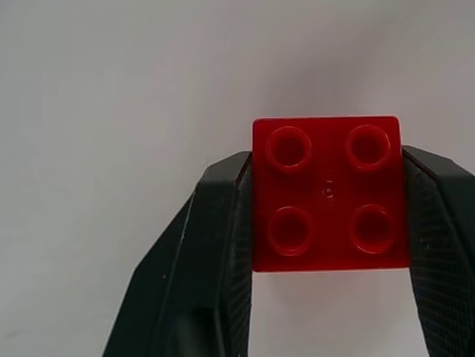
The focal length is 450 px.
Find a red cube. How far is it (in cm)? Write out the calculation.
Position in the image: (327, 174)
Edges: (329, 118), (331, 270)
Span in pixels = sqrt((331 - 329)**2 + (270 - 118)**2) = 152 px
Real span ~ 3.0 cm
Depth = focal length * real span / span in pixels = 450 * 3.0 / 152 = 8.9 cm
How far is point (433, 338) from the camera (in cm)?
7.5
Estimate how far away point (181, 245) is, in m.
0.066
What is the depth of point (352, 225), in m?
0.087
